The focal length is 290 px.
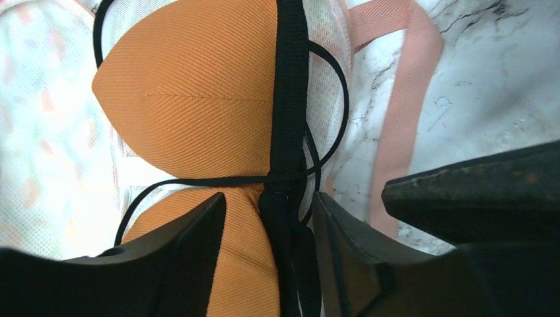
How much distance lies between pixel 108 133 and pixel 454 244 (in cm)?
26.0

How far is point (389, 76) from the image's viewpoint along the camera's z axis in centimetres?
16.7

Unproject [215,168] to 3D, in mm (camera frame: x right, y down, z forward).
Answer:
(-40, 4, 172)

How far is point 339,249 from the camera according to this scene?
3.12 inches

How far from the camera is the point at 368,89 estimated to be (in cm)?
17.2

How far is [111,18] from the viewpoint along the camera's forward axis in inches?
7.56

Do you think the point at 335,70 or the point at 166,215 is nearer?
the point at 335,70

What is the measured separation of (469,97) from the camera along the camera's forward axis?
156 millimetres

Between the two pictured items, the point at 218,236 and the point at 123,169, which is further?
the point at 123,169

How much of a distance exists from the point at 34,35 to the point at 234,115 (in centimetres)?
23.7

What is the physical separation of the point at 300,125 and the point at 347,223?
0.253 feet

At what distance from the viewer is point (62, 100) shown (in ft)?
0.832

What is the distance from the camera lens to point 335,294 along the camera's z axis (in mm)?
87

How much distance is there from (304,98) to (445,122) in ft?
0.268

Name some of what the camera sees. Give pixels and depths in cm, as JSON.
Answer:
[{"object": "bra", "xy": [191, 98], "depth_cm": 15.0}]

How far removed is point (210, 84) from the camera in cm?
14.9

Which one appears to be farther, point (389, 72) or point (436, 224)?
point (389, 72)

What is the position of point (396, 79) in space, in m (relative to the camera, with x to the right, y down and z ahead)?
(0.066, -0.048, 0.166)
